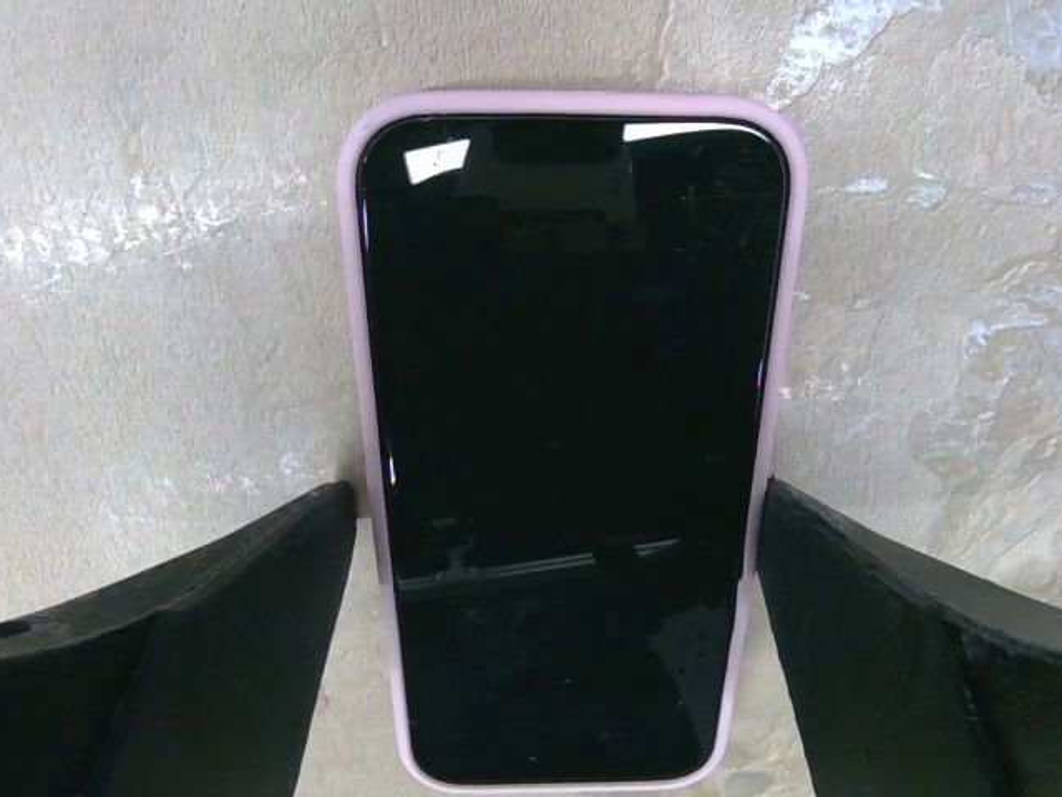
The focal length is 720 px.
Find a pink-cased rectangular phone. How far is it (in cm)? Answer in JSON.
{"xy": [546, 190], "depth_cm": 11.6}
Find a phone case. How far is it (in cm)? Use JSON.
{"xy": [428, 103], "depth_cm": 11.4}
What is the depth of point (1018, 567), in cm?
16.0
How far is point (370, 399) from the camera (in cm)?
13.1
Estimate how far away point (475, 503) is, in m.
0.14
